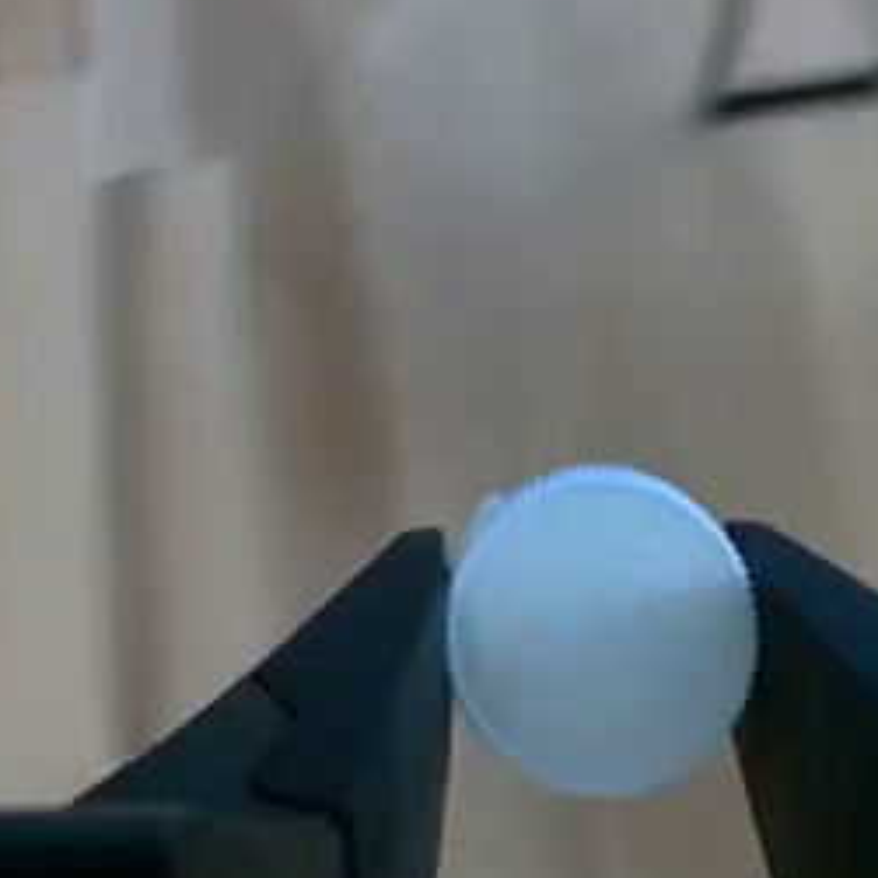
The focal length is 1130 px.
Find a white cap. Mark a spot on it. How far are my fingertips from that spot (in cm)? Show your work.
Where the fingertips would meet: at (596, 570), depth ≈ 10.9 cm
White cap: at (599, 589), depth ≈ 9.0 cm
Ahead = object depth − fingertip depth = 9.0 − 10.9 = -1.9 cm
Right of the fingertips ≈ -0.2 cm
Down from the fingertips ≈ -0.2 cm
Distance = √(ahead² + right² + down²) = √((-1.9)² + (-0.2)² + (-0.2)²) = 1.9 cm
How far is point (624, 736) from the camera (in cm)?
9.0
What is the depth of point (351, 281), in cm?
35.6
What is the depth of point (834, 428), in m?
0.340
